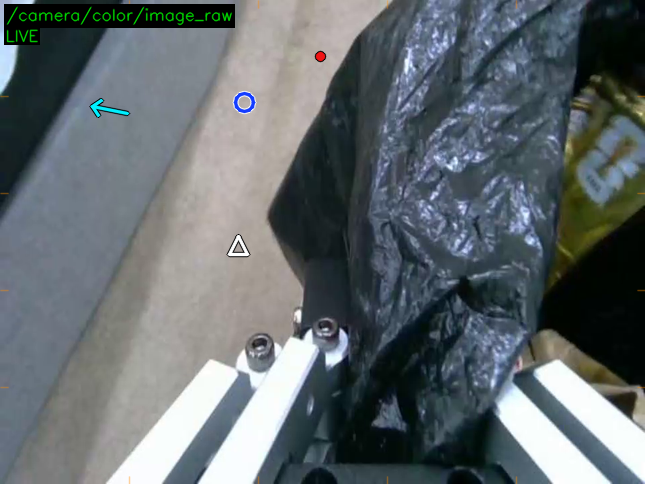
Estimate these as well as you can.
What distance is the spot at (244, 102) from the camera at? 62.1 cm
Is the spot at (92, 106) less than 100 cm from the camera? yes
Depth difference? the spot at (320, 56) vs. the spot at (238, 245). 15.4 cm
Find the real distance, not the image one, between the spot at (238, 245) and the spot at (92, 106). 22.4 cm
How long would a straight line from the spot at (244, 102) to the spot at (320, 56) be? 17.0 cm
